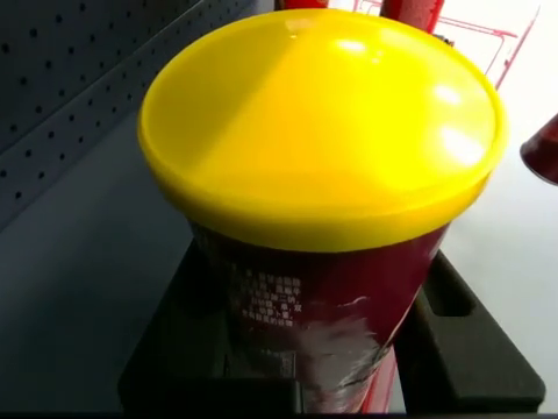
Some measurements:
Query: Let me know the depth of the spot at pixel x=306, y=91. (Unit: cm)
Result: 6.4 centimetres
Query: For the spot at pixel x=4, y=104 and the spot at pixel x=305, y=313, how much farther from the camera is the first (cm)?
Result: 21.0 centimetres
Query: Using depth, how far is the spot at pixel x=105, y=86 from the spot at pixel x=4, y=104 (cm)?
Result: 10.5 centimetres
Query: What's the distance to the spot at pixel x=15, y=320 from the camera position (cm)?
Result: 26.1 centimetres
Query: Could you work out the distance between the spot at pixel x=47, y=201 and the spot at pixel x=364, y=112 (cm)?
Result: 34.4 centimetres
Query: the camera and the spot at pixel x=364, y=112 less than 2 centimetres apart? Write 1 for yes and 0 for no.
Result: 0
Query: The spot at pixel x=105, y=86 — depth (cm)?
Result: 36.9 centimetres
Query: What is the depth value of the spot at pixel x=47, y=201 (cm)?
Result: 32.9 centimetres
